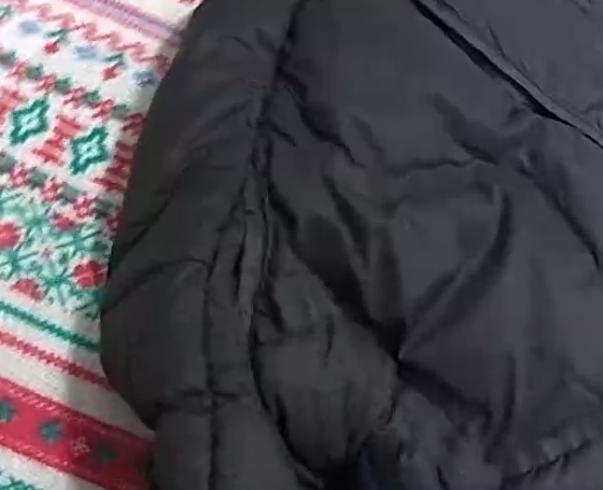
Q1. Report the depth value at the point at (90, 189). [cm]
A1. 13.1 cm

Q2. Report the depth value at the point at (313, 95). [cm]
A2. 14.6 cm

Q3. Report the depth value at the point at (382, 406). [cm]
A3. 11.7 cm

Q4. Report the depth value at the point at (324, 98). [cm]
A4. 14.5 cm

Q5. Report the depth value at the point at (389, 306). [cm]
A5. 12.6 cm

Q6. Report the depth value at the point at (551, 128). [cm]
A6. 16.9 cm

